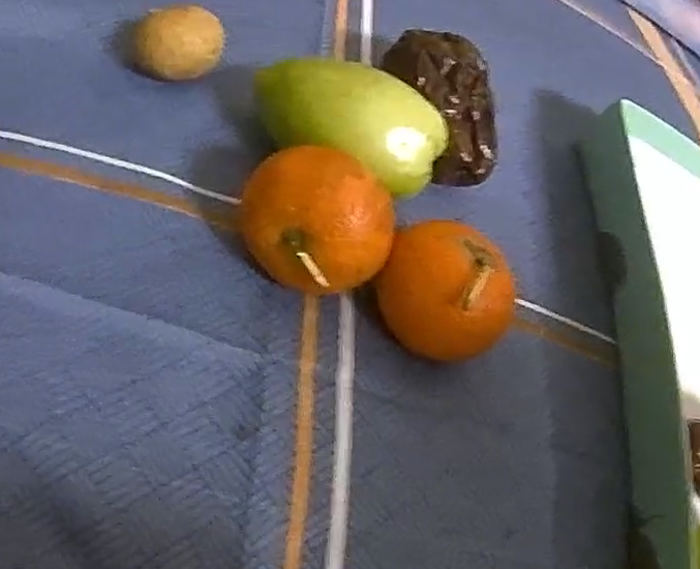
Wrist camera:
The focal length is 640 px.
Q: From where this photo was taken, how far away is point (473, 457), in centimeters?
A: 15.7
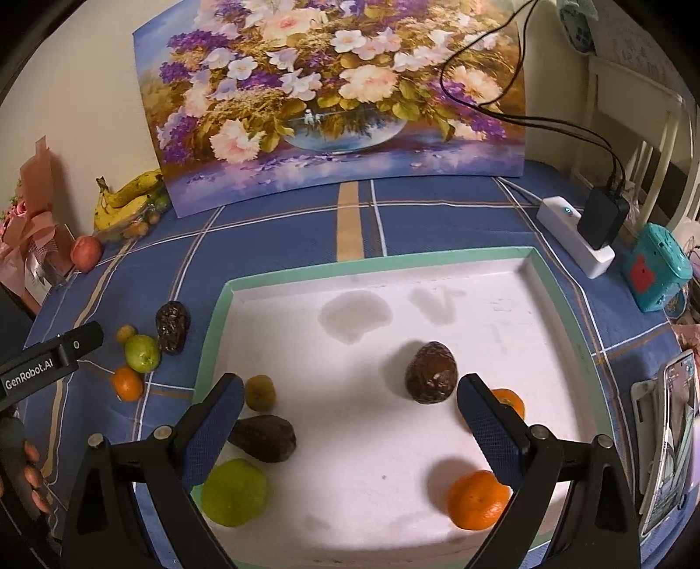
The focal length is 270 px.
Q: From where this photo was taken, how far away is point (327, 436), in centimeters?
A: 16.4
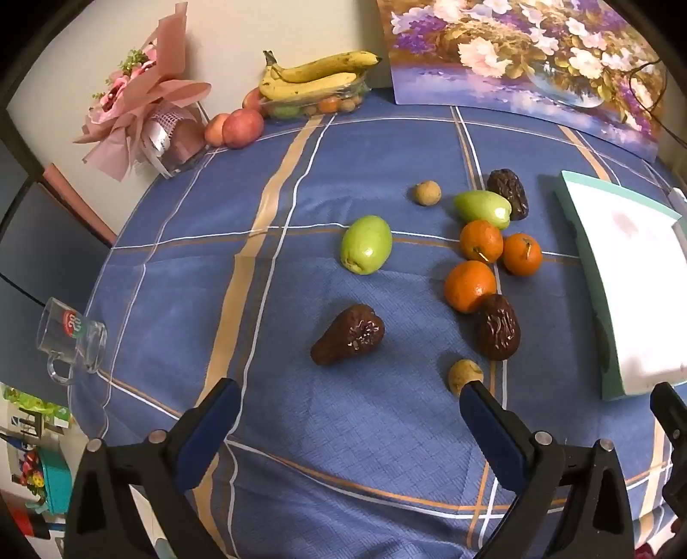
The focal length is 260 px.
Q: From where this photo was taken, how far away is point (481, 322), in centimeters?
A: 15.3
